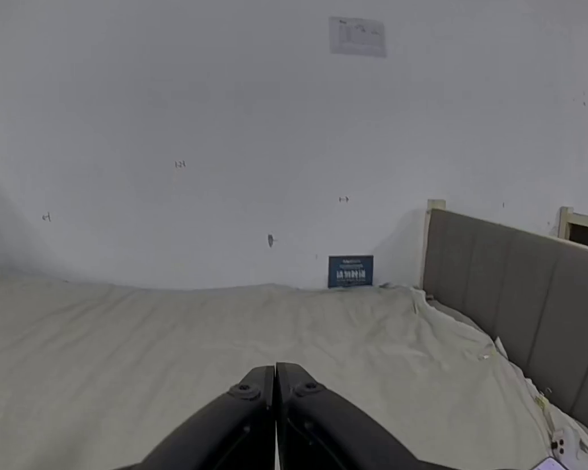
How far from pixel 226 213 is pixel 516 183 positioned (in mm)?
1253

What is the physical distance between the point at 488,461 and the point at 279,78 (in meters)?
1.235

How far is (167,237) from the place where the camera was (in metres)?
1.175

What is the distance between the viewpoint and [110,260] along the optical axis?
1175 mm

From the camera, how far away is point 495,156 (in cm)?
119.0

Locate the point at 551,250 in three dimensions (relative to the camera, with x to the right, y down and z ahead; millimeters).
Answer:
(517, 34, 515)

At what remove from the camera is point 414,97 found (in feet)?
3.717

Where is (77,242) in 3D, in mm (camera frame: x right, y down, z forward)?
(-907, 38, 1156)

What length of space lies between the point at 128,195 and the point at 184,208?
234 mm

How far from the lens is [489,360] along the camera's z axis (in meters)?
0.609

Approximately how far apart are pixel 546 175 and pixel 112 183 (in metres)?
1.910

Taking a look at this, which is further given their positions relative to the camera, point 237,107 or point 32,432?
point 237,107

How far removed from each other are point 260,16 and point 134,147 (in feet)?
2.300

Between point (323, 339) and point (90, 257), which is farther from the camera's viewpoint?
point (90, 257)

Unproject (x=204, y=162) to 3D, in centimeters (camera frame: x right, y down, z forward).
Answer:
(-32.7, -26.5, 113.6)

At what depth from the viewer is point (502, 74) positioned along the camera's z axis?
1121mm

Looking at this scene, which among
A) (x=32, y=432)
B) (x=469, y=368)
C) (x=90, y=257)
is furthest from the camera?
(x=90, y=257)

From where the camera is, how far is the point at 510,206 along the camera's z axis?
1.233 m

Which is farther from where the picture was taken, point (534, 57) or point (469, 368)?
point (534, 57)

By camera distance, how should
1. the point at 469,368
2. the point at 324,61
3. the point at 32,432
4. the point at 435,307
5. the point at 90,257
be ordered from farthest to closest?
the point at 90,257, the point at 324,61, the point at 435,307, the point at 469,368, the point at 32,432

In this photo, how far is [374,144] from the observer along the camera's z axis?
115.9 centimetres

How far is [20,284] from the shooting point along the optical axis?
3.225 ft

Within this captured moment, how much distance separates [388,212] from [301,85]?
58.1 cm
